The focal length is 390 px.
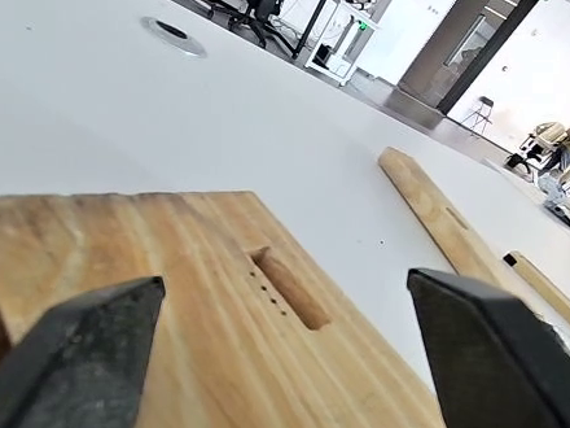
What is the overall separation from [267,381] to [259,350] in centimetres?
1.0

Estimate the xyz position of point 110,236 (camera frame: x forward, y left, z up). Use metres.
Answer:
(0.120, 0.055, -0.007)

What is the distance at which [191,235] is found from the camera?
141 mm

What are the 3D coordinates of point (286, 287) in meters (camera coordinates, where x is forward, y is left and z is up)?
(0.152, -0.001, -0.029)

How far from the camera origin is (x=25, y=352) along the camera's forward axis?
5.8cm

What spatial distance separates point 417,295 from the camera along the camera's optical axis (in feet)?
0.303

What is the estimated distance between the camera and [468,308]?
0.231 feet

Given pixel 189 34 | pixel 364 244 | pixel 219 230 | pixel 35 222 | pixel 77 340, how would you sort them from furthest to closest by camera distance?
1. pixel 189 34
2. pixel 364 244
3. pixel 219 230
4. pixel 35 222
5. pixel 77 340

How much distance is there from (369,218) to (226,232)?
0.599 ft

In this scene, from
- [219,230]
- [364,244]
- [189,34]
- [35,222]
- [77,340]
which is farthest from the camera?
[189,34]

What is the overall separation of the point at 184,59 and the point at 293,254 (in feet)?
0.802

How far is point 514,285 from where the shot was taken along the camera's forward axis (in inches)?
13.41

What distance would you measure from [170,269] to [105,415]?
0.059 metres

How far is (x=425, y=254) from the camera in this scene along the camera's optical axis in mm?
320

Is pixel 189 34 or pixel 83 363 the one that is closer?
pixel 83 363

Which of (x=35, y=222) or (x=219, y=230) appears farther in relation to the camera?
(x=219, y=230)

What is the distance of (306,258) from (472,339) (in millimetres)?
105

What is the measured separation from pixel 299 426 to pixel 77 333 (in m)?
0.068

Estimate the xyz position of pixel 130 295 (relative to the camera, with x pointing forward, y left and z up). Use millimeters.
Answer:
(80, 33, -17)

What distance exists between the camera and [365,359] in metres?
0.136

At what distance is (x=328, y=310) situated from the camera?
0.487ft

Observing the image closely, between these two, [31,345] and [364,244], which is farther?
[364,244]

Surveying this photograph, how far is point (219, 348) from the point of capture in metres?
0.108
